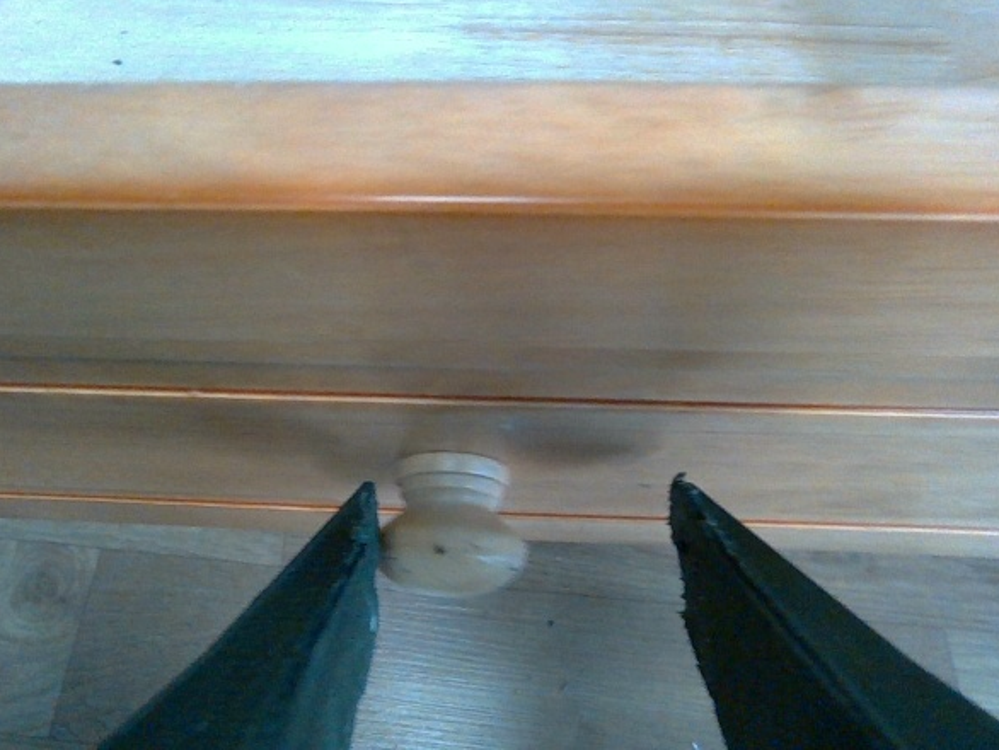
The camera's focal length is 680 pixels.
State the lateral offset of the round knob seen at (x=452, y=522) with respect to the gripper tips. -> left: 9 millimeters
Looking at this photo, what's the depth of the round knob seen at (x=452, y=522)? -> about 95 millimeters
